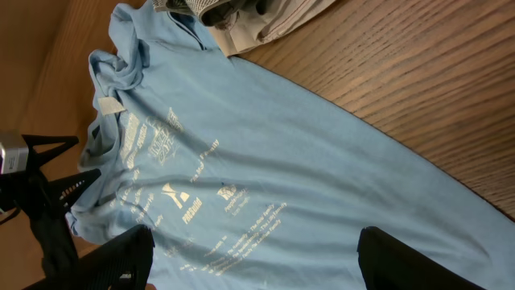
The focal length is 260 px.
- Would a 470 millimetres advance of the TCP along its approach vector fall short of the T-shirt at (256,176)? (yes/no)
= No
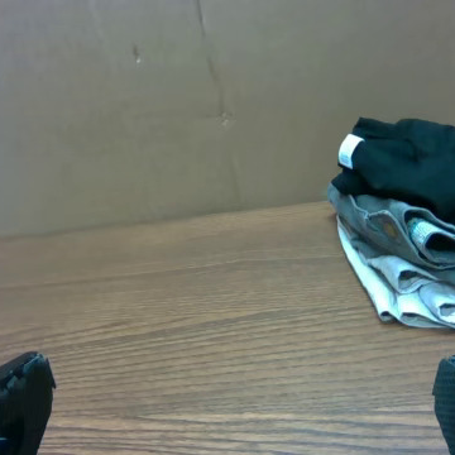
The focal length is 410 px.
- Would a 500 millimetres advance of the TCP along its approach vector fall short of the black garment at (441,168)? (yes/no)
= No
